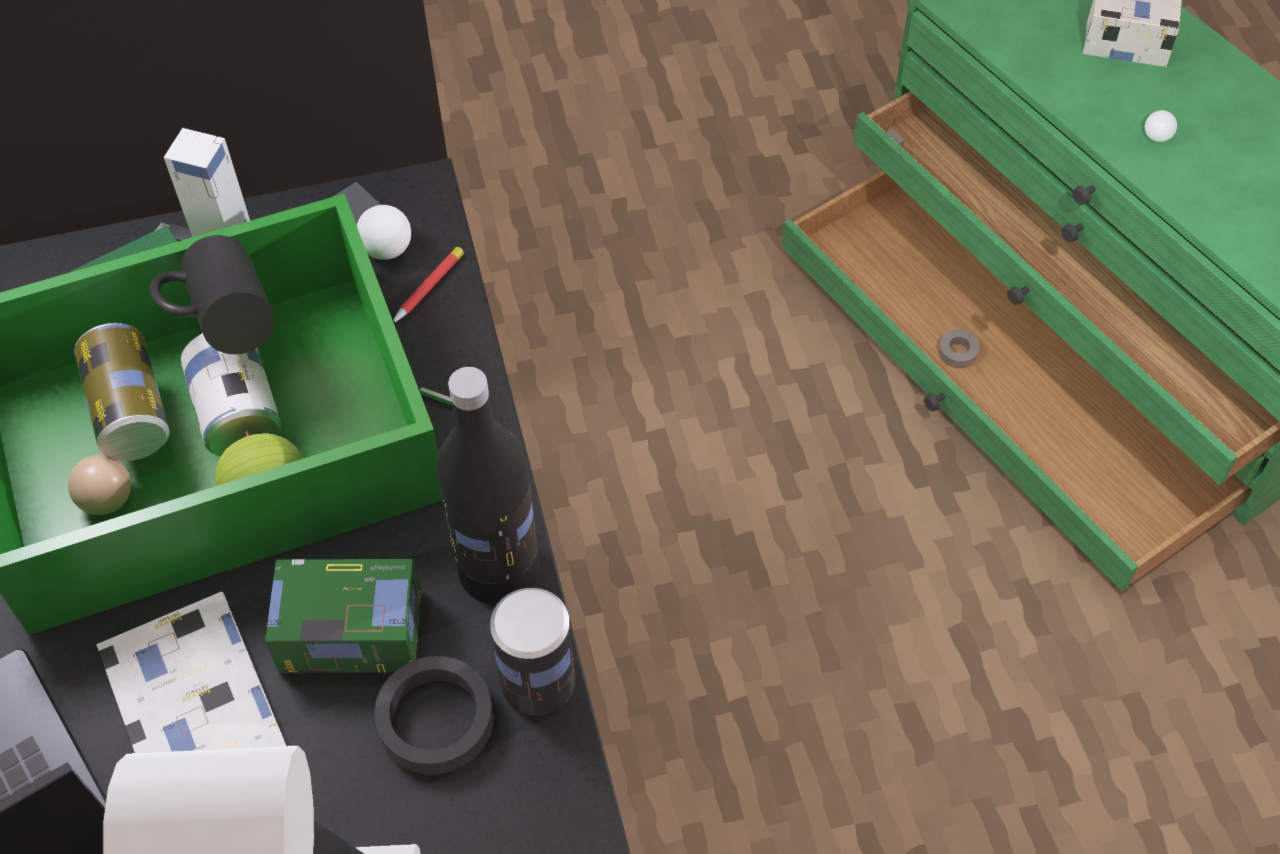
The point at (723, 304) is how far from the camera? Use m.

2.74

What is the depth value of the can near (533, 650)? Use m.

1.40

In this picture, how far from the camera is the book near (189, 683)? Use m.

1.51

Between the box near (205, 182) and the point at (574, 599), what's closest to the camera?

box near (205, 182)

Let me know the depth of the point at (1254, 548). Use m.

2.48

